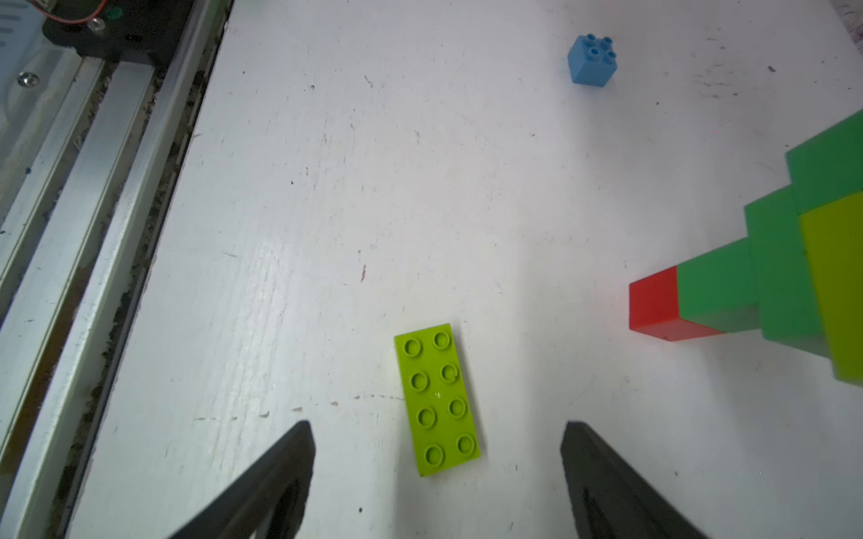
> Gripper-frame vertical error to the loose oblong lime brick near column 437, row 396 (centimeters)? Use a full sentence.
For the arm to point straight at the loose oblong lime brick near column 437, row 396, its up/down shift in the gripper's own frame is 3.8cm down.
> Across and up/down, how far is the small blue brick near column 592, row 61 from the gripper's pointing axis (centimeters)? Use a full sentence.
To line the gripper up with the small blue brick near column 592, row 61 in its own frame, it should move 13.3cm right and 12.0cm up.
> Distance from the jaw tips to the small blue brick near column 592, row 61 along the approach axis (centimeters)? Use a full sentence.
The fingertips would draw level with the small blue brick near column 592, row 61 after a forward move of 24.6cm.
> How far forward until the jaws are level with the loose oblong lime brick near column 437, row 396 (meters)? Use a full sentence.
Projected onto the approach axis, the distance from the fingertips to the loose oblong lime brick near column 437, row 396 comes to 0.050m.
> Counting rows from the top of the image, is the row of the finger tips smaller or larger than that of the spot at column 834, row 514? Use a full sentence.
The row number is smaller for the finger tips.
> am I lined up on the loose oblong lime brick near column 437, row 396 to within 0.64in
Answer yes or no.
No
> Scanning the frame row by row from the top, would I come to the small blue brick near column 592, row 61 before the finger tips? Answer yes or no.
Yes.
